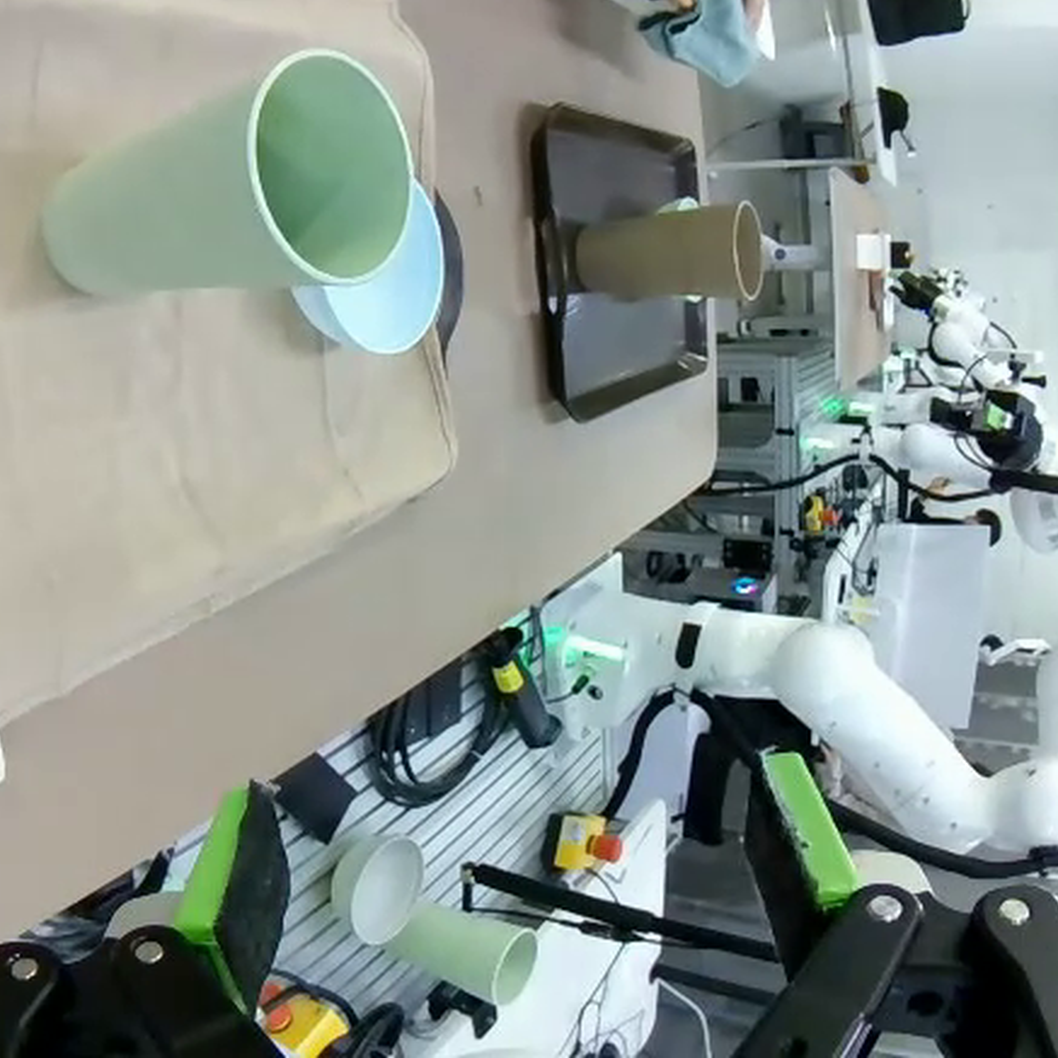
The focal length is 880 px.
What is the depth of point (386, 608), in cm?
61.0
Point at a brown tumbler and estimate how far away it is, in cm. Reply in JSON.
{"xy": [703, 248], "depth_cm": 71.0}
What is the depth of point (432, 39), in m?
0.602
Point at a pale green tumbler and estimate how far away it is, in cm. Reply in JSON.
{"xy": [483, 955], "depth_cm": 77.7}
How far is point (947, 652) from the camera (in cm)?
236.4
